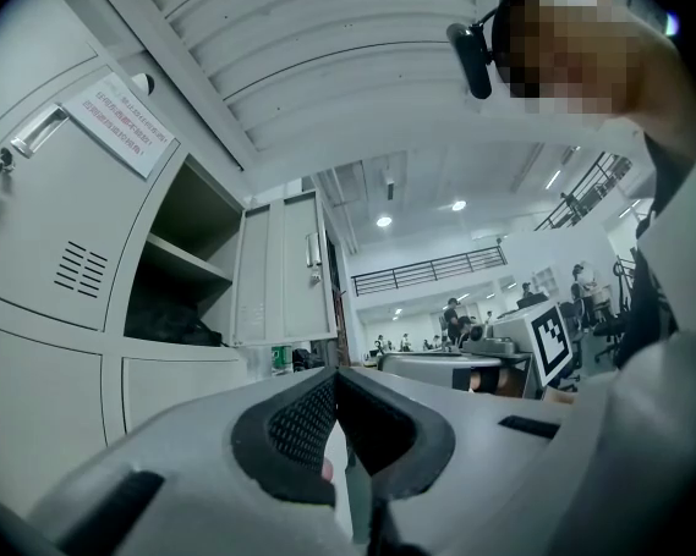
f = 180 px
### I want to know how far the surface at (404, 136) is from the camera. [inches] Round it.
I'd say 44 in.

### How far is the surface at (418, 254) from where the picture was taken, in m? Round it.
Approximately 5.68 m.

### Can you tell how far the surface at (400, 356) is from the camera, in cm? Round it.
Roughly 15 cm.

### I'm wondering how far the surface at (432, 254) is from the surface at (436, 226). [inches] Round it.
I'd say 36 in.

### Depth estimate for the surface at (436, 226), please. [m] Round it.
It's about 5.56 m away.

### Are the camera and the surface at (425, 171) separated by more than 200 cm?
yep

